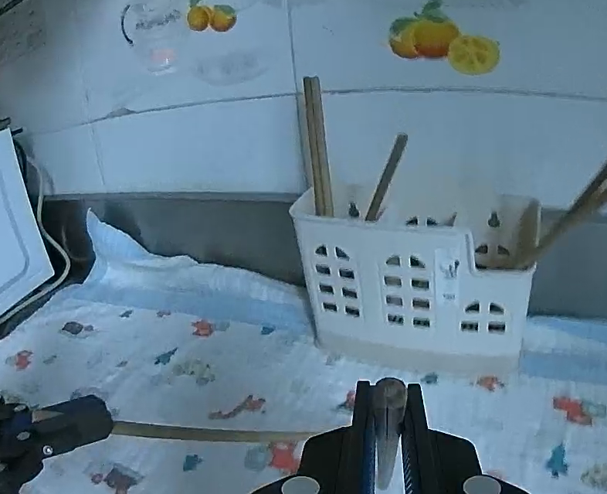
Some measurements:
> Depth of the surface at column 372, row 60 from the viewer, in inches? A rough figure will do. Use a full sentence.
Seen from the camera, the surface at column 372, row 60 lies at a depth of 16in.
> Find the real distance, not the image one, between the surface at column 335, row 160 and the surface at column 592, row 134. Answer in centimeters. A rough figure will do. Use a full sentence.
A string stretched from the surface at column 335, row 160 to the surface at column 592, row 134 would measure 25cm.
